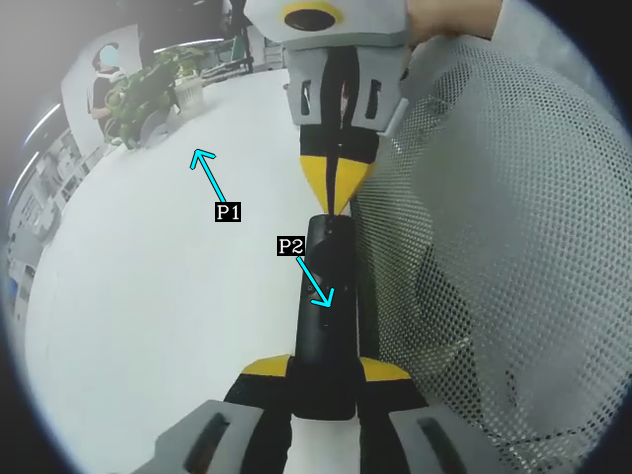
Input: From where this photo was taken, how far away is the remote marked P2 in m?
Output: 0.129 metres
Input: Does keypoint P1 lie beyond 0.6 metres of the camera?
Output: no
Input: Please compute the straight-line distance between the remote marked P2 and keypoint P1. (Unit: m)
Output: 0.351 metres
